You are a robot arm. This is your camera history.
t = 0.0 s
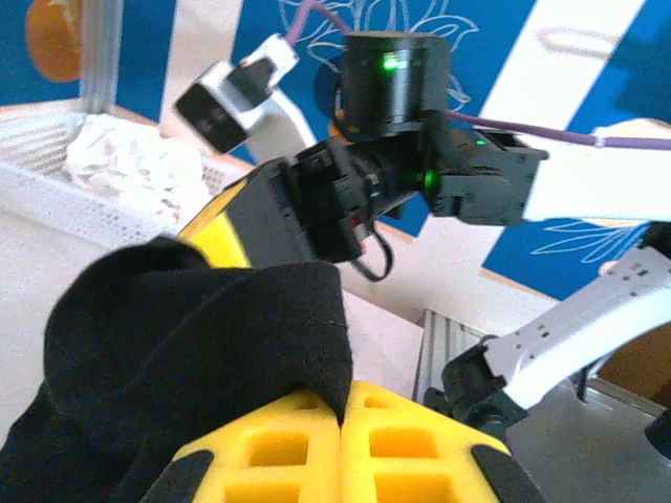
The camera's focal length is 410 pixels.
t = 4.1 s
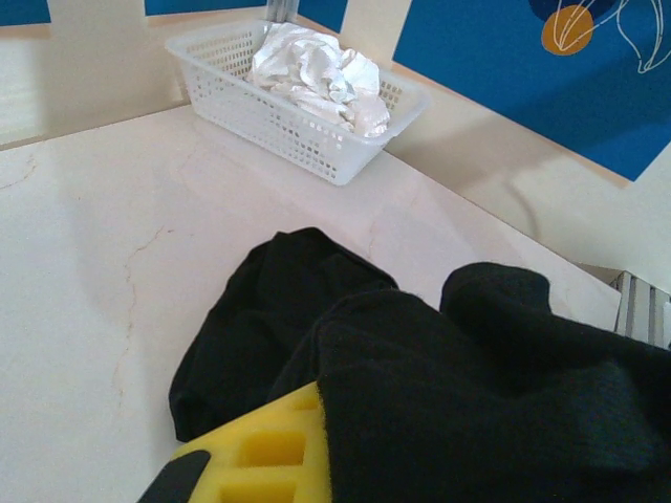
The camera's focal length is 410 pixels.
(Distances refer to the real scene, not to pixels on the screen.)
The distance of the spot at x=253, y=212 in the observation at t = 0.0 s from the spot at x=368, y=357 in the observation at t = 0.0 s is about 46 cm.
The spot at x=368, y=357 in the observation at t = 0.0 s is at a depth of 62 cm.
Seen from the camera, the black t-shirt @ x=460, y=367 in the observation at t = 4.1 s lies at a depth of 7 cm.
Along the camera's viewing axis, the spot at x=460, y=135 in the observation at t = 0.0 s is 30 cm out.
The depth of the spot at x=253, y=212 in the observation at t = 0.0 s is 21 cm.
